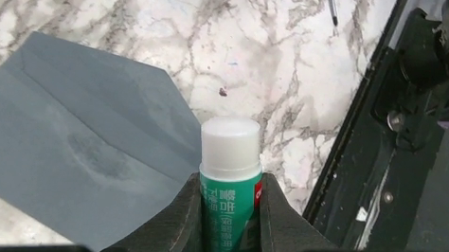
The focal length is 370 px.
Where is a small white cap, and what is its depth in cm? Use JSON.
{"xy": [228, 137], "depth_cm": 10.4}
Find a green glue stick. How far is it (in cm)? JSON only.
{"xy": [231, 168], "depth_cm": 10.7}
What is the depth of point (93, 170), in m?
0.324
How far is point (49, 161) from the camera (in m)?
0.313
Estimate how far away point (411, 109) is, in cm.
48.2
